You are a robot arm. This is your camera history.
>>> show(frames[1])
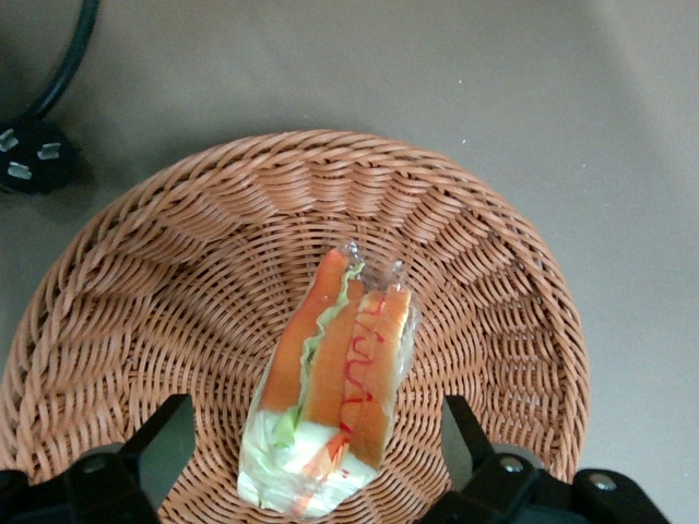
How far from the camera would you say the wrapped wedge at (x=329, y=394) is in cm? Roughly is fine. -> 15
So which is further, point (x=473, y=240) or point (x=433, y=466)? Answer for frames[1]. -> point (x=433, y=466)
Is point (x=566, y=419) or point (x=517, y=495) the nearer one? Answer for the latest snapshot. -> point (x=517, y=495)
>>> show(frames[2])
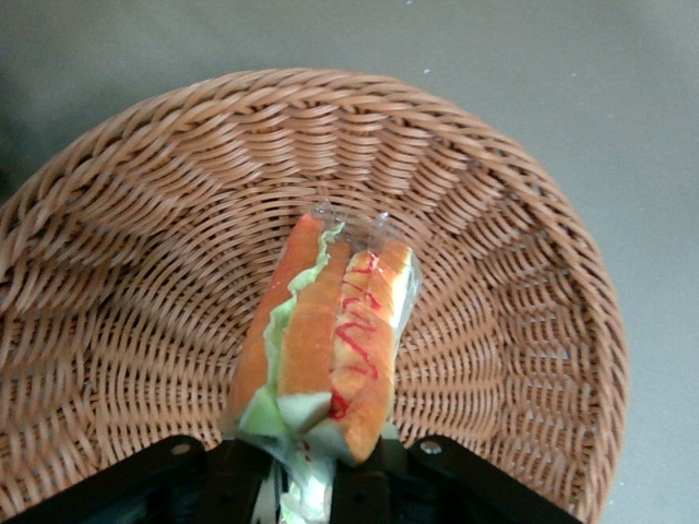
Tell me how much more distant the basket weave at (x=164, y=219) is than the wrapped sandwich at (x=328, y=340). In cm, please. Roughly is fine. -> 8
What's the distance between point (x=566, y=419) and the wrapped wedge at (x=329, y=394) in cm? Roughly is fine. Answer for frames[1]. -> 16
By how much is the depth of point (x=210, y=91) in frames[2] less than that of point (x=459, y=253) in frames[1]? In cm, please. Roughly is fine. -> 9
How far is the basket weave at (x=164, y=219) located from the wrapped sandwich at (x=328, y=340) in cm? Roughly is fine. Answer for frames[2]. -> 12
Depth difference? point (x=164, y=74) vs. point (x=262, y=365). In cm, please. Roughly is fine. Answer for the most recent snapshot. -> 9
